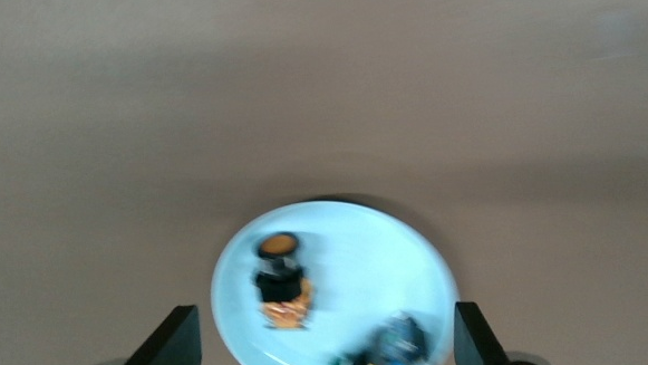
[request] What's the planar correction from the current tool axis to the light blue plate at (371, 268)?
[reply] right: 2.2cm, then down: 4.4cm
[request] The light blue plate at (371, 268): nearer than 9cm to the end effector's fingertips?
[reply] no
